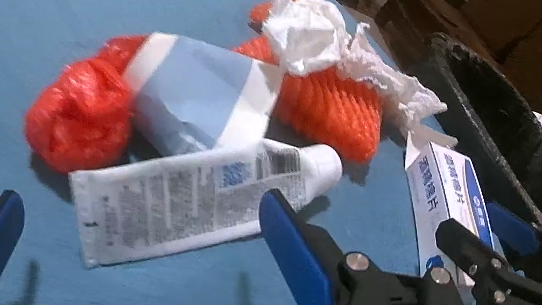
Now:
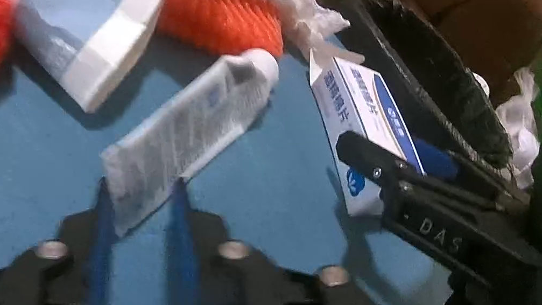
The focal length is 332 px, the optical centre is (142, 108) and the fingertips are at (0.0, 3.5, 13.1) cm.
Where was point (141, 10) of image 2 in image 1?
[262, 99]
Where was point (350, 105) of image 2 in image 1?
[440, 194]
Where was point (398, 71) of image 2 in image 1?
[481, 139]
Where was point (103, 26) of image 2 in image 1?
[229, 119]
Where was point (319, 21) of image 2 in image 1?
[418, 104]
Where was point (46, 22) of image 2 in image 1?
[174, 116]
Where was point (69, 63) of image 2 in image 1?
[198, 160]
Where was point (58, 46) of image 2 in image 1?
[188, 143]
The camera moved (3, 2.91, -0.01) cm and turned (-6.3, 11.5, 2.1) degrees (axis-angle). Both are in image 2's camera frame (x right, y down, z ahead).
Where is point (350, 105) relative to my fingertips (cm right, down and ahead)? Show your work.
In image 1: (440, 194)
Lens distortion: too large to triangulate
Estimated depth ≈ 17.5 cm
Right of the camera ≈ 12.8 cm
Down from the camera ≈ -0.2 cm
From the fingertips = (right, down, depth) − fingertips = (12.8, -0.2, 17.5) − (0.0, 3.5, 13.1) = (12.8, -3.7, 4.4) cm
Is that point where the fingertips would close? no
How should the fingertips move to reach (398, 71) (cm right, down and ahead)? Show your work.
In image 1: (481, 139)
Lens distortion: too large to triangulate
Estimated depth ≈ 23.2 cm
Right of the camera ≈ 23.0 cm
Down from the camera ≈ -3.3 cm
From the fingertips = (right, down, depth) − fingertips = (23.0, -3.3, 23.2) − (0.0, 3.5, 13.1) = (23.0, -6.8, 10.1) cm
Is that point where the fingertips would close? no
